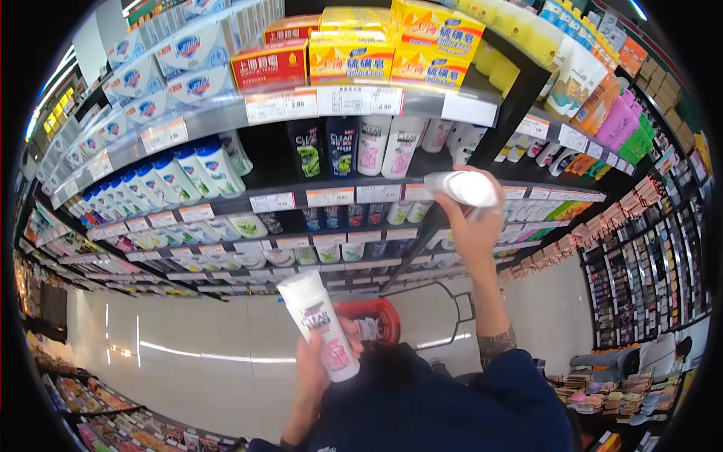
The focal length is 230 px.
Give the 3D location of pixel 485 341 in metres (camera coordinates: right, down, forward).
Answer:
(0.220, 0.188, 0.352)

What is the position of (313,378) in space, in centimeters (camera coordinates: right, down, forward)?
(-7.3, 19.4, 27.3)

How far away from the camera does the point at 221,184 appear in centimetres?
38.2

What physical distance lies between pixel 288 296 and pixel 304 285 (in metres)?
0.027

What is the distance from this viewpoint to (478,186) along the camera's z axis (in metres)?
0.213

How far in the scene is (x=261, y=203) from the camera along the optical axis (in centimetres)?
43.9

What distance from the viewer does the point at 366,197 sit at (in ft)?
1.538

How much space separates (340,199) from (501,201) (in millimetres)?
313

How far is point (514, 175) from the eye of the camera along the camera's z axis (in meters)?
0.597

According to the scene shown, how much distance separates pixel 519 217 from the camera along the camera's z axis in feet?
2.421

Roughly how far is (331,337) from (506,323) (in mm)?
298

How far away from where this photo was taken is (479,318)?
0.359 metres

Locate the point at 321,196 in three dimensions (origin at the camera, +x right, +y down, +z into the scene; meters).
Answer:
(-0.087, -0.083, 0.449)

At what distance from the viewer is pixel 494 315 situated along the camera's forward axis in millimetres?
329

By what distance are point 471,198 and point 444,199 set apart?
0.182 ft

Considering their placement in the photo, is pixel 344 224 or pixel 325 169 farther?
pixel 344 224

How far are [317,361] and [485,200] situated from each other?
28.2cm

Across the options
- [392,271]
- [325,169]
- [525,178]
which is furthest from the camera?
[392,271]

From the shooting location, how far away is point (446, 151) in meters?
0.529

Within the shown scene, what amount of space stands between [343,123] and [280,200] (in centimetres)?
20.3

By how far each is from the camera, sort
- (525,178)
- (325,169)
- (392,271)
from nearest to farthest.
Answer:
(325,169)
(525,178)
(392,271)

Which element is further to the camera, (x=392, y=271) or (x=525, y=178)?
(x=392, y=271)
